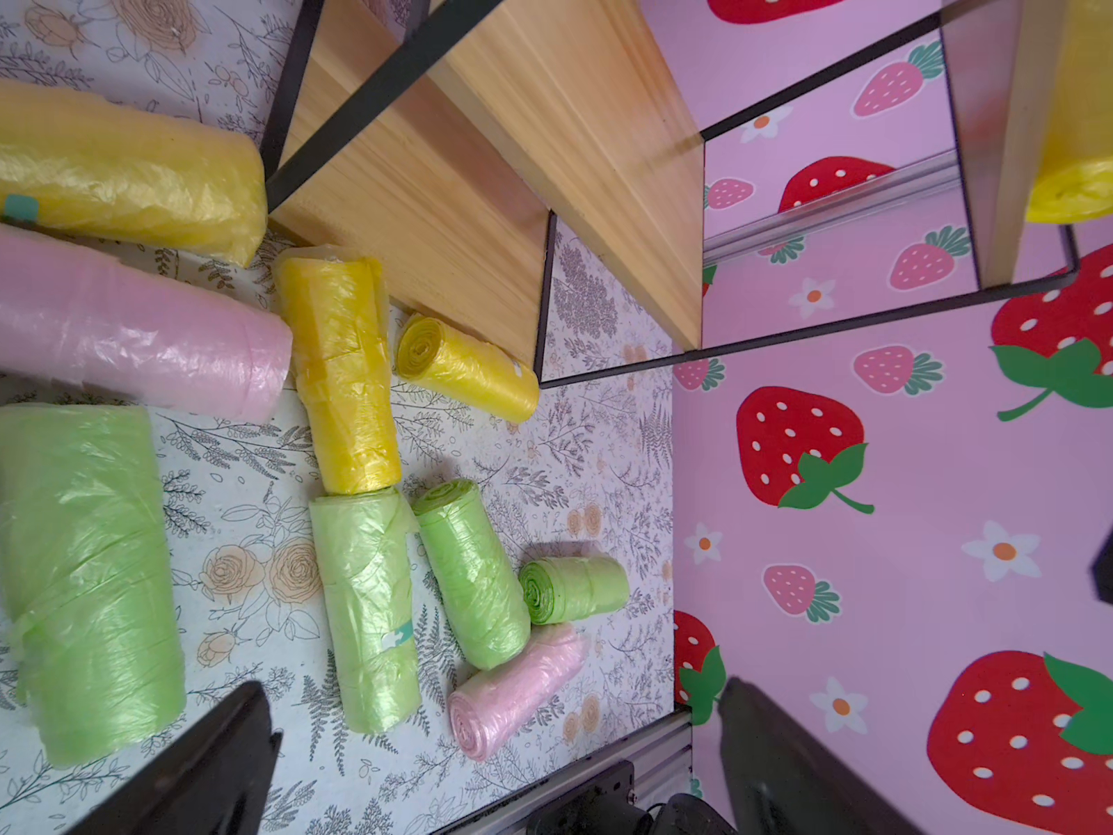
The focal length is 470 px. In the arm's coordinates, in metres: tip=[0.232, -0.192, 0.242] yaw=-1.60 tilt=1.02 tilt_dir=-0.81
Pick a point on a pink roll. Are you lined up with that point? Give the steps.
Pink roll: at (36, 305)
Going straight down, the gripper lands at: (172, 594)
Error right in the picture ≈ -0.069 m
Error up in the picture ≈ 0.114 m
Picture right, in the arm's axes = (cos(yaw), sin(yaw)) = (cos(-1.60), sin(-1.60)) = (-0.029, -1.000)
Picture up, in the arm's axes = (-sin(yaw), cos(yaw)) = (1.000, -0.029)
Move = error right × picture right + error up × picture up = -0.069 × (-0.029, -1.000) + 0.114 × (1.000, -0.029) = (0.116, 0.066) m
New position = tip + move = (0.232, -0.192) + (0.116, 0.066) = (0.348, -0.126) m
Distance to move = √(0.116² + 0.066²) = 0.133 m
Lined up (within 0.02 m)? 0.133 ≥ 0.02, so no
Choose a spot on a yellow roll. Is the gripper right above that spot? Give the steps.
Yellow roll: at (73, 163)
Going straight down, the gripper lands at: (172, 594)
Error right in the picture ≈ -0.065 m
Error up in the picture ≈ 0.174 m
Picture right, in the arm's axes = (cos(yaw), sin(yaw)) = (cos(-1.60), sin(-1.60)) = (-0.029, -1.000)
Picture up, in the arm's axes = (-sin(yaw), cos(yaw)) = (1.000, -0.029)
Move = error right × picture right + error up × picture up = -0.065 × (-0.029, -1.000) + 0.174 × (1.000, -0.029) = (0.176, 0.060) m
New position = tip + move = (0.232, -0.192) + (0.176, 0.060) = (0.408, -0.132) m
Distance to move = √(0.176² + 0.060²) = 0.186 m
Lined up (within 0.02 m)? 0.186 ≥ 0.02, so no
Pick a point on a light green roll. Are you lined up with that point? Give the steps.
Light green roll: at (467, 558)
Going straight down, the gripper lands at: (172, 594)
Error right in the picture ≈ 0.169 m
Error up in the picture ≈ 0.010 m
Picture right, in the arm's axes = (cos(yaw), sin(yaw)) = (cos(-1.60), sin(-1.60)) = (-0.029, -1.000)
Picture up, in the arm's axes = (-sin(yaw), cos(yaw)) = (1.000, -0.029)
Move = error right × picture right + error up × picture up = 0.169 × (-0.029, -1.000) + 0.010 × (1.000, -0.029) = (0.005, -0.169) m
New position = tip + move = (0.232, -0.192) + (0.005, -0.169) = (0.237, -0.361) m
Distance to move = √(0.005² + (-0.169)²) = 0.169 m
Lined up (within 0.02 m)? 0.169 ≥ 0.02, so no
